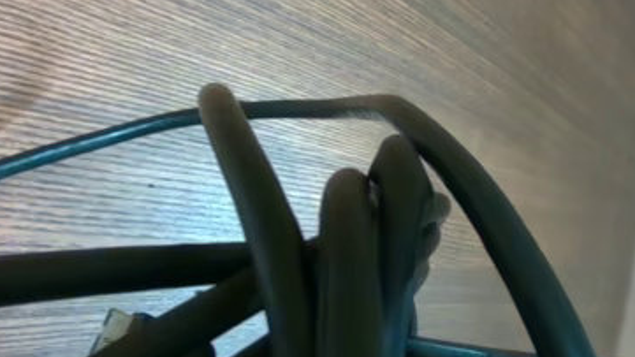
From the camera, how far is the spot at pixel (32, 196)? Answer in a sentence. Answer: The distance from the camera to the spot at pixel (32, 196) is 19.3 cm.
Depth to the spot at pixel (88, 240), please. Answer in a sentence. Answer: The spot at pixel (88, 240) appears at a camera distance of 20.9 cm.
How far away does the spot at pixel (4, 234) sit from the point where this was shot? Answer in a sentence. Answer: Seen from the camera, the spot at pixel (4, 234) lies at a depth of 18.9 cm.
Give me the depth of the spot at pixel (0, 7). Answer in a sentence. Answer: Relative to the camera, the spot at pixel (0, 7) sits at a depth of 18.0 cm.
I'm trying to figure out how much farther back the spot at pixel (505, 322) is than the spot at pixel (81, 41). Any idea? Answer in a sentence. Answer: Taking the spot at pixel (81, 41) as the reference, the spot at pixel (505, 322) is farther away by 26.5 cm.
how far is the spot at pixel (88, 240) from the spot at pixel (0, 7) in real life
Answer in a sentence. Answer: The real-world distance between the spot at pixel (0, 7) and the spot at pixel (88, 240) is approximately 7.9 cm.
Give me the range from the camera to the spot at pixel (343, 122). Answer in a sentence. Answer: From the viewpoint of this photo, the spot at pixel (343, 122) is 29.3 cm away.
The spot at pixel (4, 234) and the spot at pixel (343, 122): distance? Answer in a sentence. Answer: As the crow flies, the spot at pixel (4, 234) to the spot at pixel (343, 122) is 16.0 cm.
